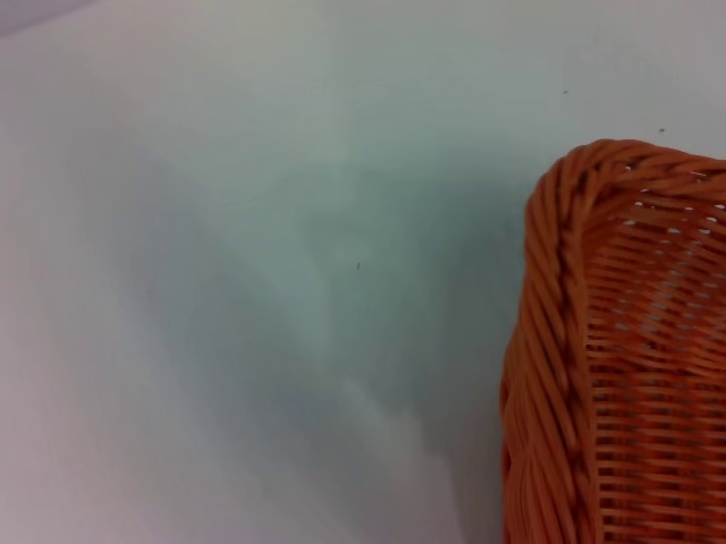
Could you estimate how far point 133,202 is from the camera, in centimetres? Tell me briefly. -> The camera sees point 133,202 at a depth of 28.0 cm.
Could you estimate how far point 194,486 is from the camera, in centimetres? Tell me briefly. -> The camera sees point 194,486 at a depth of 23.8 cm.
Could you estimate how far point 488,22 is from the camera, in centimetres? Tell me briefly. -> The camera sees point 488,22 at a depth of 34.9 cm.
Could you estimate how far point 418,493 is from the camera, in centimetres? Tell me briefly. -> The camera sees point 418,493 at a depth of 24.7 cm.
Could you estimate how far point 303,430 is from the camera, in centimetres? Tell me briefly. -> The camera sees point 303,430 at a depth of 25.1 cm.
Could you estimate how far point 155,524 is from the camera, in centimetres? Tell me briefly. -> The camera sees point 155,524 at a depth of 23.2 cm.
